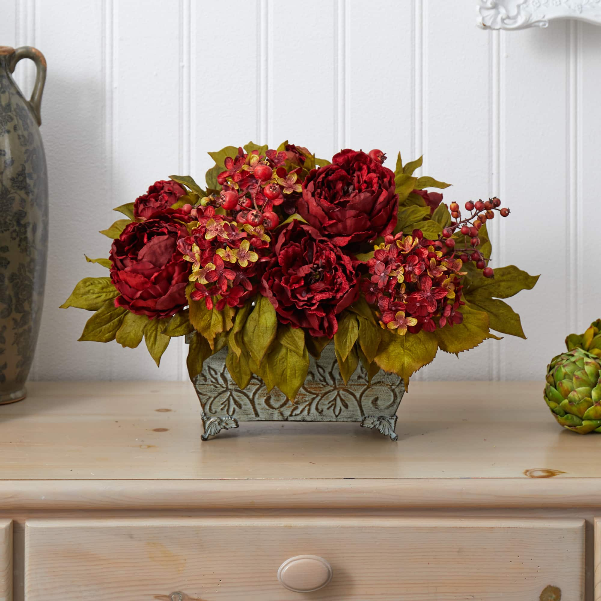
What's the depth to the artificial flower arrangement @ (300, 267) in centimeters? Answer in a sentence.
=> Seen from the camera, the artificial flower arrangement @ (300, 267) lies at a depth of 80.1 centimetres.
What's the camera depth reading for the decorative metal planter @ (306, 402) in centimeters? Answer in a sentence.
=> Along the camera's viewing axis, the decorative metal planter @ (306, 402) is 89.6 centimetres out.
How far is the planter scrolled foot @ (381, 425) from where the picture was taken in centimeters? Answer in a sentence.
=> From the look of it, the planter scrolled foot @ (381, 425) is 91.2 centimetres from the camera.
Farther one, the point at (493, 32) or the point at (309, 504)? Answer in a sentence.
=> Of the point at (493, 32) and the point at (309, 504), the one sitting further away is the point at (493, 32).
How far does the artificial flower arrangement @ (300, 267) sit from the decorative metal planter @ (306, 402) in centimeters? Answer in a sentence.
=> Between the decorative metal planter @ (306, 402) and the artificial flower arrangement @ (300, 267), the distance is 16.9 centimetres.
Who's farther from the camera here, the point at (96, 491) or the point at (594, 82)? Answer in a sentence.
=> Comparing the point at (594, 82) and the point at (96, 491), the more distant object is the point at (594, 82).
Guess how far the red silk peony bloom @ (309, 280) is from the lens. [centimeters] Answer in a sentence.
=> The depth at the red silk peony bloom @ (309, 280) is 80.2 centimetres.
